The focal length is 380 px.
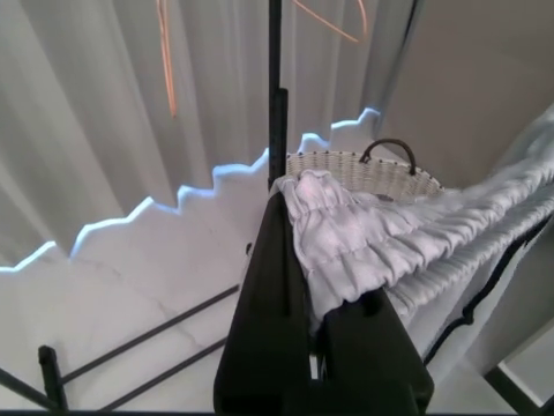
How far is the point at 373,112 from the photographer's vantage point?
1.948 meters

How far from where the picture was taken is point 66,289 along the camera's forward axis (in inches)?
49.72

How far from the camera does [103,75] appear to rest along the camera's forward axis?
3.630ft

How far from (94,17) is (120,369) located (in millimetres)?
997

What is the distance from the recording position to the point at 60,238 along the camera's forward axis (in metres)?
1.312

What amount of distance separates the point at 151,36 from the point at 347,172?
709 mm

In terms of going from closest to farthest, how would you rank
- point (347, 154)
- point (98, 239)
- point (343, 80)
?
point (347, 154), point (98, 239), point (343, 80)

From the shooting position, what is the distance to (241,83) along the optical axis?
4.547 feet

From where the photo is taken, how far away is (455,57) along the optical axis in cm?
140.0

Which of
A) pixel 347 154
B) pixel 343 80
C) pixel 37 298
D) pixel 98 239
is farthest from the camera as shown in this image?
pixel 343 80

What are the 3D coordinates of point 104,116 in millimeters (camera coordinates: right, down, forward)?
(-553, -295, 1188)

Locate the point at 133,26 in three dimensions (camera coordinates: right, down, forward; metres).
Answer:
(-0.408, -0.518, 1.053)

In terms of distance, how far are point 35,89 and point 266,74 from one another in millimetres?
783

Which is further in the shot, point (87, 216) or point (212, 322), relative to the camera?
point (87, 216)

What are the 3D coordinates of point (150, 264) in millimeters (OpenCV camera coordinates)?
(-455, 203, 1342)

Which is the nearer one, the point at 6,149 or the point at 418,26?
the point at 6,149

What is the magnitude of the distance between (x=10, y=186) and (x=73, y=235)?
0.291 meters

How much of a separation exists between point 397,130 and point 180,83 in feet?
3.299

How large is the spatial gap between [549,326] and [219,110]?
1.208m

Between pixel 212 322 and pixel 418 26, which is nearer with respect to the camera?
pixel 212 322

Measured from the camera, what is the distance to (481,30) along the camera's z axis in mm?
1294

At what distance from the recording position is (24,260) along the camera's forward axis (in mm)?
1322

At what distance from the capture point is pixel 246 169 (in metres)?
1.664
